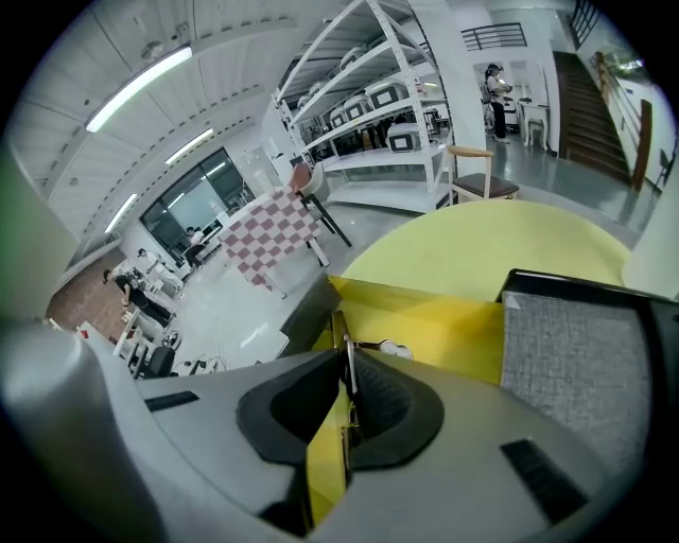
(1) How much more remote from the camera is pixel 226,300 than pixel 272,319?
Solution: around 0.59 m
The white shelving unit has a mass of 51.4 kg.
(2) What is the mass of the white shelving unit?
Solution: The white shelving unit has a mass of 51.4 kg.
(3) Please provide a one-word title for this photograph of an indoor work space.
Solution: Workshop
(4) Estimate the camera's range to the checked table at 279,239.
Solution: around 1.18 m
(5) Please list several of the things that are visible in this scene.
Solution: The scene includes a gripper, a round yellow-green tabletop, a checked tablecloth, white shelving, chairs, a staircase and several people.
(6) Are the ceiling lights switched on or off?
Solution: The ceiling lights are switched on.
